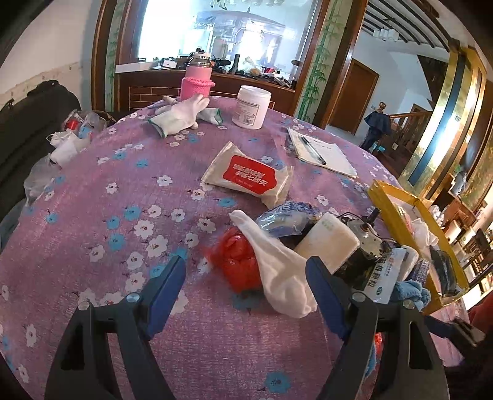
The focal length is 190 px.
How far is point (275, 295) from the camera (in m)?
0.133
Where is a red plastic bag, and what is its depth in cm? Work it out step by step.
Location: (237, 255)
Endpoints: (219, 240), (260, 288)
Size in pixels = √((260 − 219)² + (288 − 240)²) = 63 px
Real size ≈ 5.8 cm
Depth = focal length × real size ÷ size in pixels = 190 × 5.8 ÷ 63 = 17.5 cm
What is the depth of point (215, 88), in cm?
94.5
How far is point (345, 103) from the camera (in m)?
3.796
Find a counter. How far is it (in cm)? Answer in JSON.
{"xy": [92, 191], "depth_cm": 19.8}
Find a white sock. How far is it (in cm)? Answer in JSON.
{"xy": [277, 262], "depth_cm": 14.4}
